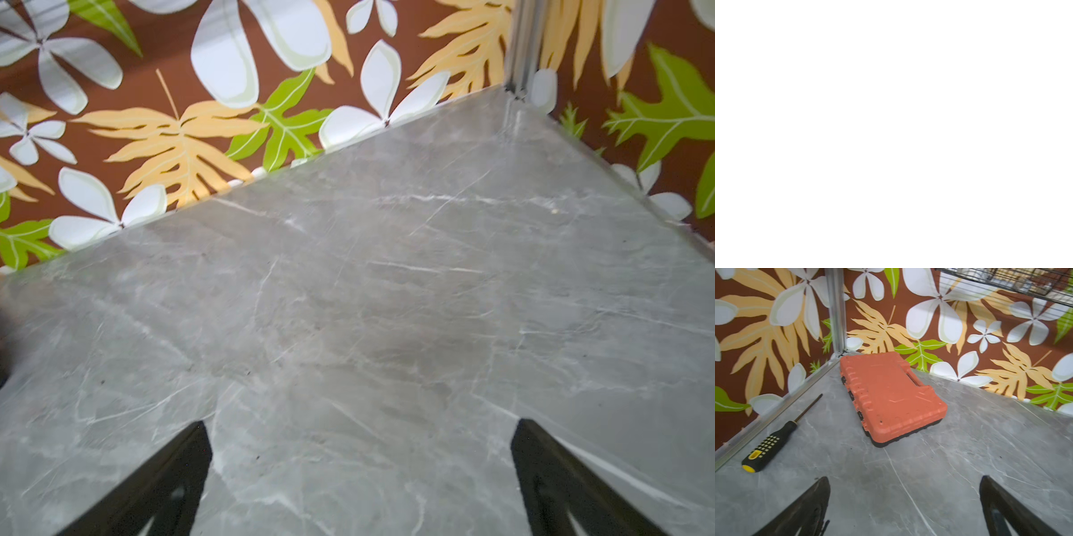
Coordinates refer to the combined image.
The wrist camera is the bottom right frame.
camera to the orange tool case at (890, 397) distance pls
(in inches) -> 13
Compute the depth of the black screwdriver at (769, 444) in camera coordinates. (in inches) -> 10
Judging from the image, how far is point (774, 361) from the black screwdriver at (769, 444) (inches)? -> 8
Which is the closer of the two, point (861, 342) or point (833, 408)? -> point (833, 408)
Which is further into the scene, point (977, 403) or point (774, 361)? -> point (977, 403)
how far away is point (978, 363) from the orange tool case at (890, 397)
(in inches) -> 15
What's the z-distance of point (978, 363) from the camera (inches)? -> 20
